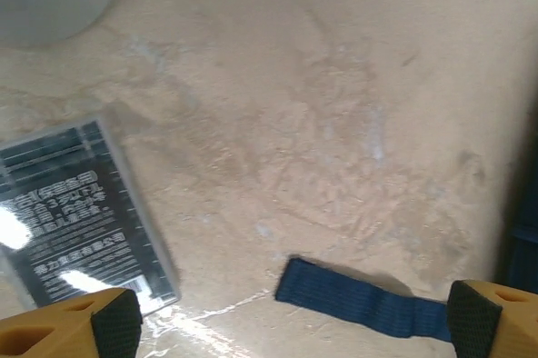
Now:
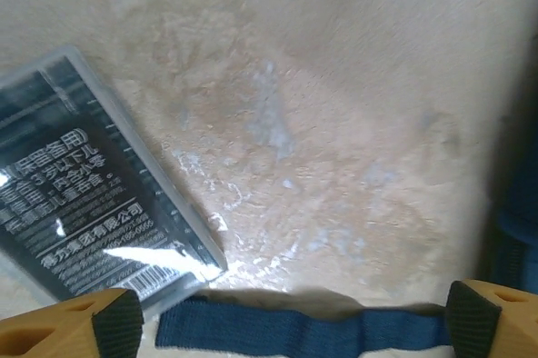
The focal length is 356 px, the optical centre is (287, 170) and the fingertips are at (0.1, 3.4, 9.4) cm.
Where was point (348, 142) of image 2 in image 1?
[417, 164]
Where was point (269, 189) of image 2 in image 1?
[367, 189]
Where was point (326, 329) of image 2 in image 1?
[396, 301]
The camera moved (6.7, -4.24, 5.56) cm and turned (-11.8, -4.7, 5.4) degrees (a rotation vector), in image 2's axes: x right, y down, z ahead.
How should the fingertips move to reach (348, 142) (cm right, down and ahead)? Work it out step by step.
Same point in image 1: (417, 164)
Lens distortion: small
With the camera's turn undone = (417, 164) rotated by (11.8, 4.7, -5.4) degrees = (451, 73)
Shift in x = 451 - 348 = 103 px
Pixels from centre = 451 - 287 = 164 px
Depth = (focal length * move right - pixels from centre * move ahead) / shift = (356 * 6.7 - 164 * 5.56) / 103 = (2385.2 - 911.84) / 103 = 1473.36 / 103 = 14.3 cm
Right of the camera = (x - centre x) * depth / focal length = (348 - 287) * 14.3 / 356 = 2.5 cm
Down from the camera = (y - centre y) * depth / focal length = (142 - 170) * 14.3 / 356 = -1.1 cm
Offset = (right, down, depth) - fingertips = (2.5, -1.1, 14.3) - (0.1, 3.4, 9.4) = (2.4, -4.5, 4.9) cm
Between the fingers? no
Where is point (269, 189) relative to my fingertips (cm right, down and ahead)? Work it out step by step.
Same point in image 1: (367, 189)
Lens distortion: small
With the camera's turn undone = (367, 189) rotated by (11.8, 4.7, -5.4) degrees = (398, 106)
Shift in x = 398 - 269 = 129 px
Pixels from centre = 398 - 287 = 111 px
Depth = (focal length * move right - pixels from centre * move ahead) / shift = (356 * 6.7 - 111 * 5.56) / 129 = (2385.2 - 617.16) / 129 = 1768.04 / 129 = 13.7 cm
Right of the camera = (x - centre x) * depth / focal length = (269 - 287) * 13.7 / 356 = -0.7 cm
Down from the camera = (y - centre y) * depth / focal length = (189 - 170) * 13.7 / 356 = 0.7 cm
Offset = (right, down, depth) - fingertips = (-0.7, 0.7, 13.7) - (0.1, 3.4, 9.4) = (-0.8, -2.7, 4.3) cm
Between the fingers? no
